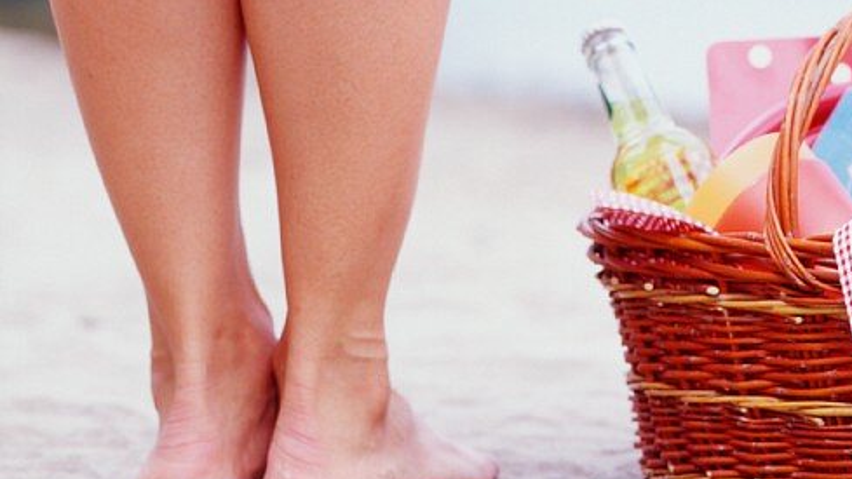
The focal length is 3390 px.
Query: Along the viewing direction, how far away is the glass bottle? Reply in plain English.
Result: From the viewpoint of this photo, the glass bottle is 7.5 ft away.
